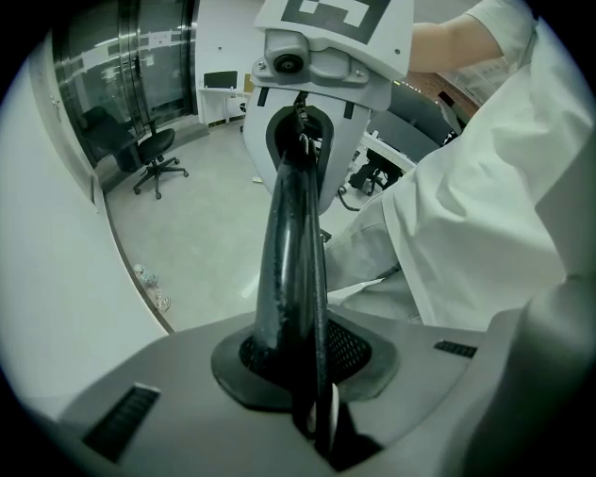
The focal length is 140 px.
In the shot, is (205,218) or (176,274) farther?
(205,218)

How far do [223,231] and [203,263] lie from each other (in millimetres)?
309

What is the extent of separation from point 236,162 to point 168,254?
1336 mm

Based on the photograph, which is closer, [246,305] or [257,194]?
[246,305]

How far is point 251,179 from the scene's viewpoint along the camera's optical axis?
1.505 metres

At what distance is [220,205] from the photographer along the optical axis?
124.6 cm

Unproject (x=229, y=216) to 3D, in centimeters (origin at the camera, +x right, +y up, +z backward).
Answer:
(-61.6, 19.8, -120.6)

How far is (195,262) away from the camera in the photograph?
943 millimetres

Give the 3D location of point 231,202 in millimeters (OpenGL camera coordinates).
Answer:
(-646, 351, -1289)

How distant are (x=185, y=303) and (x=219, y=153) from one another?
190.1 centimetres

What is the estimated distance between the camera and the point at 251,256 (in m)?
1.065

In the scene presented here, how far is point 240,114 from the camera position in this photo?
2.339m

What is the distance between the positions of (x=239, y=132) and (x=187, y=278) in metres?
2.554

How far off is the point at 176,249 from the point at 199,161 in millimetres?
1276

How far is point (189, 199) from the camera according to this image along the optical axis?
1205 mm

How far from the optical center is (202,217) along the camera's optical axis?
1.142 m

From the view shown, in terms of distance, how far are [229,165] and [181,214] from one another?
86.4cm

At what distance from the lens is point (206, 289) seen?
86.8 centimetres

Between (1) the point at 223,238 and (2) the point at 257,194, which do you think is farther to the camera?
(2) the point at 257,194

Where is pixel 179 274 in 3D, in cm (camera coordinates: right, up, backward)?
(-87.4, -27.2, -86.7)

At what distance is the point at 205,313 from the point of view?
791 millimetres
